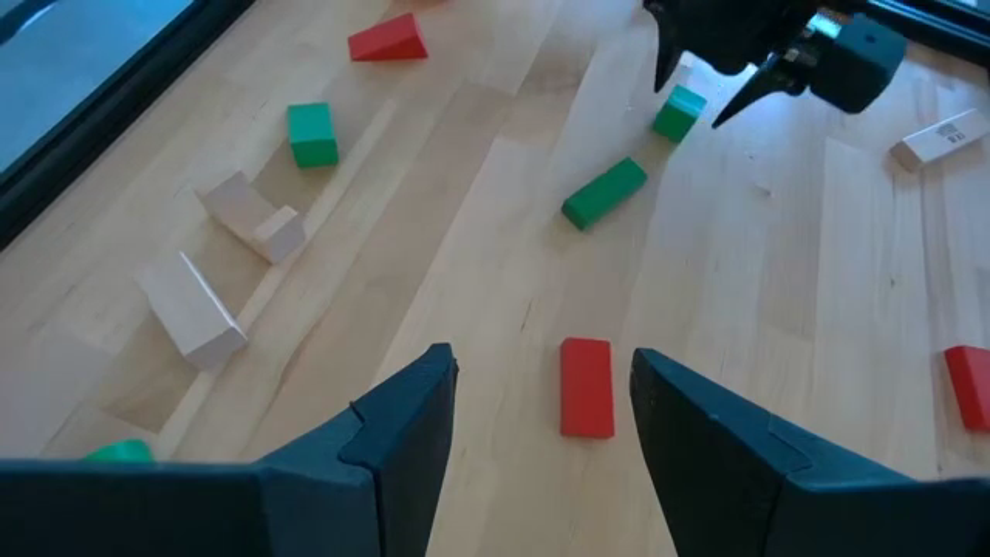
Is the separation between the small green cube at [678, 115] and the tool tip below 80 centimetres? yes
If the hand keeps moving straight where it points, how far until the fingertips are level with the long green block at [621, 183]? 30.5 centimetres
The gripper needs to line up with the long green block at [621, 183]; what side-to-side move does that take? right 8.5 centimetres
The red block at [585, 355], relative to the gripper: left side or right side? right
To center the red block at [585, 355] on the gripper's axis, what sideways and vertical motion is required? right 4.5 centimetres, then down 10.0 centimetres
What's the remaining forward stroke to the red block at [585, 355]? 19.7 centimetres
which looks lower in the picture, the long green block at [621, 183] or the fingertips the fingertips
